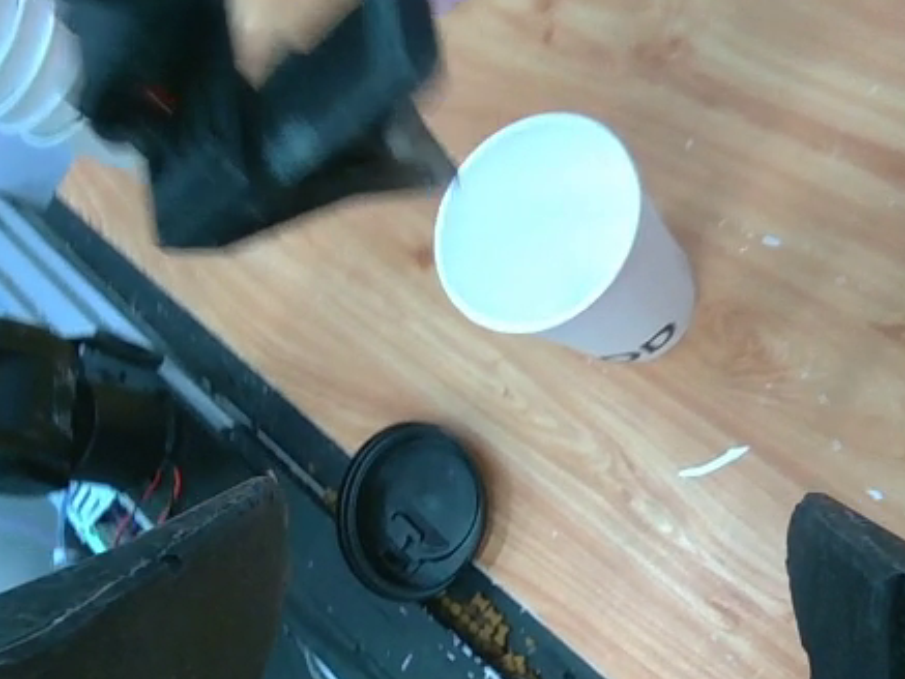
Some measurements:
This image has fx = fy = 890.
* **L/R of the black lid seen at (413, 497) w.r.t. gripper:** left
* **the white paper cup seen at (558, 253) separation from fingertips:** 8.7 inches
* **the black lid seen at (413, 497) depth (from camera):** 18.7 inches
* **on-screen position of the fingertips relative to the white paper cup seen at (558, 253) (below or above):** below
